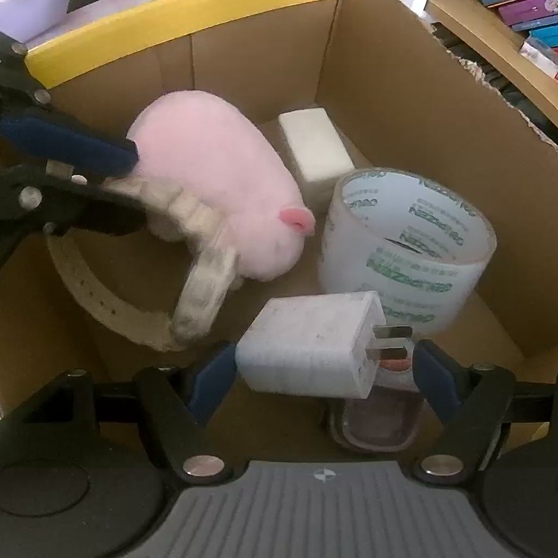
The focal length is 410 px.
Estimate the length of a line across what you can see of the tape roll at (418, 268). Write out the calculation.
Real span ≈ 7.3 cm
Edges: (328, 212), (476, 283)
Span in the image = √((476 − 328)² + (283 − 212)²) = 164 px
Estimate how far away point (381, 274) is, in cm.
16.6
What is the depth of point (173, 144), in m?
0.163
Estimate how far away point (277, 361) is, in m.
0.129
